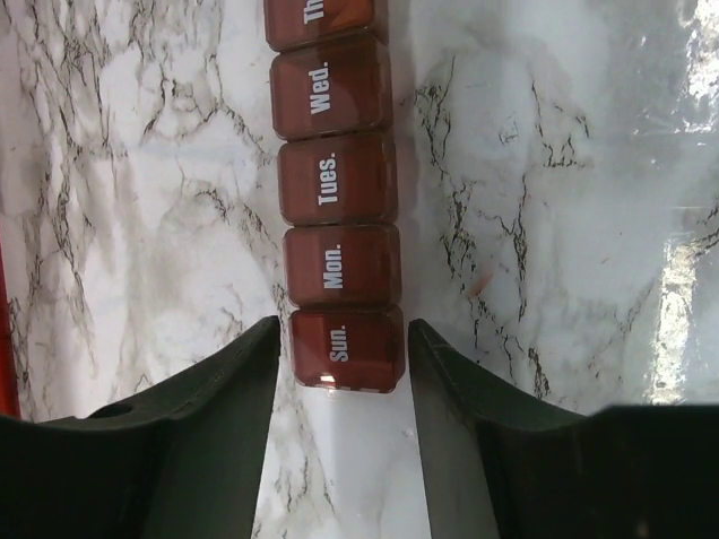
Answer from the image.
Operator: How much farther off is pixel 24,398 than pixel 612,313?
(A) 5 in
(B) 2 in
Robot: A
Operator: Tell me how far into the scene pixel 222,461 sits, measured from the camera.
(A) 8 in
(B) 17 in
(C) 3 in
(D) 2 in
Robot: C
Operator: Of pixel 59,61 and pixel 439,35, which one is farther from the camera?
(A) pixel 439,35
(B) pixel 59,61
Robot: B
Operator: From the camera, how far is pixel 357,272?
(A) 2 in
(B) 3 in
(C) 6 in
Robot: C
Operator: Need depth of pixel 178,151 from the camera.
(A) 8 in
(B) 2 in
(C) 4 in
Robot: A
